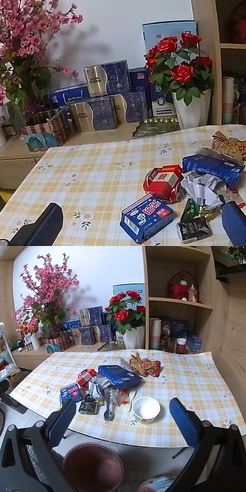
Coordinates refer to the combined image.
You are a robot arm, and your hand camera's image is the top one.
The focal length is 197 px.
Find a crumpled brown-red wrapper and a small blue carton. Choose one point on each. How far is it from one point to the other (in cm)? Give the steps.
Crumpled brown-red wrapper: pixel (236, 147), depth: about 55.3 cm
Small blue carton: pixel (146, 218), depth: about 39.4 cm
Gap across the image: about 31.9 cm
Depth gap = 55.3 - 39.4 = 15.9 cm
Total distance = sqrt(gap across the image^2 + depth gap^2) = sqrt(31.9^2 + 15.9^2) = 35.6 cm
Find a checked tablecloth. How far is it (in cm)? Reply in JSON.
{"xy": [91, 177], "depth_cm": 61.0}
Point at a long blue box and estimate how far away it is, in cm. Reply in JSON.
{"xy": [212, 169], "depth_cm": 43.8}
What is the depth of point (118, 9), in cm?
86.9
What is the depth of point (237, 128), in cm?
75.9
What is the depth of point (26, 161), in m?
0.922
